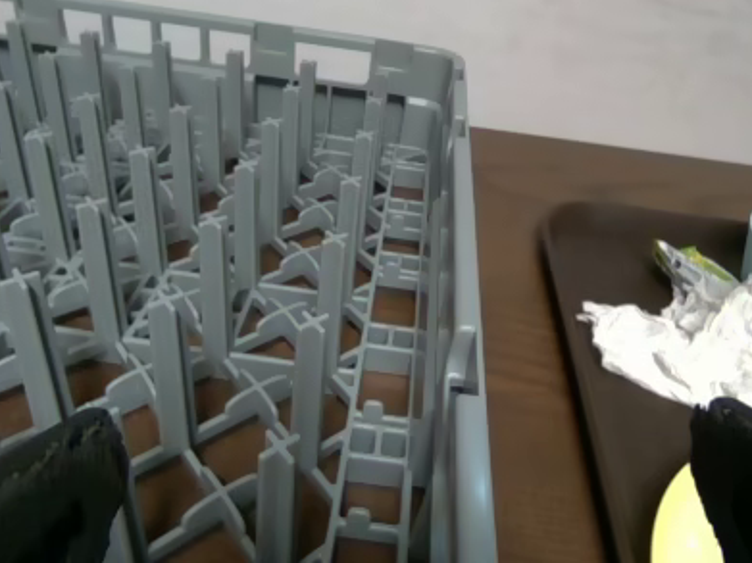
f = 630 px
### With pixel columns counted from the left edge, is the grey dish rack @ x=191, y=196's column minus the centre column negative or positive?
negative

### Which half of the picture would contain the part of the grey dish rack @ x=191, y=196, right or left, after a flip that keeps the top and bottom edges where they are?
right

